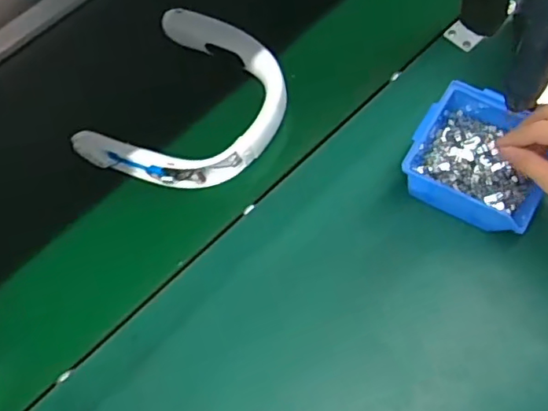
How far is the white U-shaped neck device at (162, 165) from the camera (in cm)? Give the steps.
Endpoints: (249, 34), (139, 180)
Real size ≈ 21.5 cm
Apparent size = √((249 - 139)² + (180 - 34)²) = 183 px
Focal length ≈ 570 px
Depth = focal length × real size / apparent size = 570 × 21.5 / 183 = 67.0 cm
